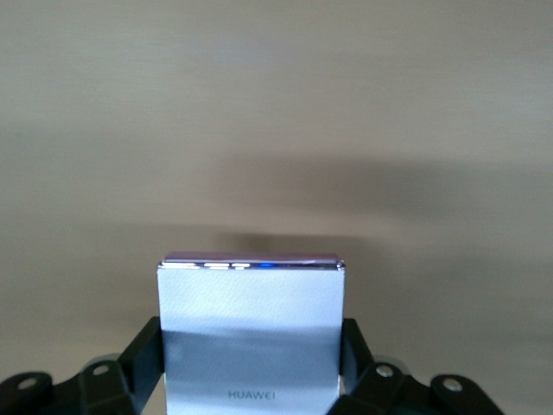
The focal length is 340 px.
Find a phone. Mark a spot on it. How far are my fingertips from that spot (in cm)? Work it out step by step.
Where the fingertips would meet: pixel (256, 330), depth: about 16.4 cm
Phone: pixel (252, 320), depth: about 13.2 cm
Ahead = object depth - fingertip depth = 13.2 - 16.4 = -3.2 cm
Right of the fingertips: about 0.1 cm
Down from the fingertips: about -1.6 cm
Straight-line distance = sqrt(ahead^2 + right^2 + down^2) = sqrt((-3.2)^2 + 0.1^2 + (-1.6)^2) = 3.6 cm
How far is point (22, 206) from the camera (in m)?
0.201
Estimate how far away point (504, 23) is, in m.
0.168
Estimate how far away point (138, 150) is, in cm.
19.0
